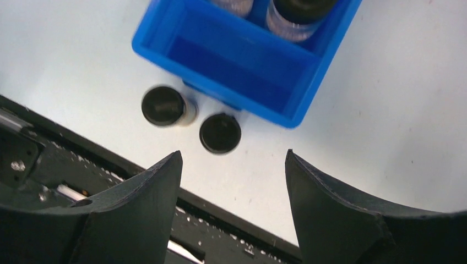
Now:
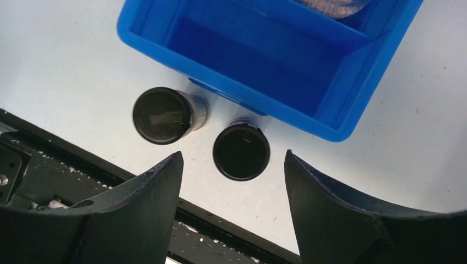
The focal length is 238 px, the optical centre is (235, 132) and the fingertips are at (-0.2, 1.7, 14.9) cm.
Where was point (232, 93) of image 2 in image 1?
[216, 94]
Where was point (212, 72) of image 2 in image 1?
[202, 78]
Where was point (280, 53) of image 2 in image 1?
[254, 66]
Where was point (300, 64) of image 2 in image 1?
[270, 75]
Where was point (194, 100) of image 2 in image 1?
[187, 98]
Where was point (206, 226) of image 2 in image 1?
[193, 209]
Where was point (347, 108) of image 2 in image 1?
[298, 104]
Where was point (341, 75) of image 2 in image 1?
[299, 83]
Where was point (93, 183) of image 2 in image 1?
[98, 170]
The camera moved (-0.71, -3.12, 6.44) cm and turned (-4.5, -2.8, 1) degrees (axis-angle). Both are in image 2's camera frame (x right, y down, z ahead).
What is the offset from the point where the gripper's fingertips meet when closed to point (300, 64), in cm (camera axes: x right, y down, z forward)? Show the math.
Same point in image 1: (270, 75)
Lens distortion: small
Without the rotation = (270, 75) rotated by (4.5, 2.8, -1) degrees = (282, 54)
Shift in x = 282 − 300 = -18 px
Pixels from centre = 282 − 235 = 47 px
Depth = (focal length × move right − pixels from centre × move ahead) / shift = (238 × (-0.71) − 47 × 6.44) / (-18) = (-168.98 − 302.68) / (-18) = -471.66 / (-18) = 26.2 cm
Right of the camera = (x − centre x) × depth / focal length = (300 − 235) × 26.2 / 238 = 7.2 cm
Down from the camera = (y − centre y) × depth / focal length = (64 − 132) × 26.2 / 238 = -7.5 cm
Offset = (right, down, depth) − fingertips = (7.2, -7.5, 26.2) − (-0.2, 1.7, 14.9) = (7.4, -9.2, 11.3) cm
Between the fingers? no
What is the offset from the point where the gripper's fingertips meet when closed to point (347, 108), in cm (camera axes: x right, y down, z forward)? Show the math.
Same point in image 1: (298, 104)
Lens distortion: small
Without the rotation = (298, 104) rotated by (4.5, 2.8, -1) degrees = (311, 83)
Shift in x = 311 − 347 = -36 px
Pixels from centre = 311 − 235 = 76 px
Depth = (focal length × move right − pixels from centre × move ahead) / shift = (238 × (-0.71) − 76 × 6.44) / (-36) = (-168.98 − 489.44) / (-36) = -658.42 / (-36) = 18.3 cm
Right of the camera = (x − centre x) × depth / focal length = (347 − 235) × 18.3 / 238 = 8.6 cm
Down from the camera = (y − centre y) × depth / focal length = (108 − 132) × 18.3 / 238 = -1.8 cm
Offset = (right, down, depth) − fingertips = (8.6, -1.8, 18.3) − (-0.2, 1.7, 14.9) = (8.8, -3.5, 3.4) cm
Between the fingers? no
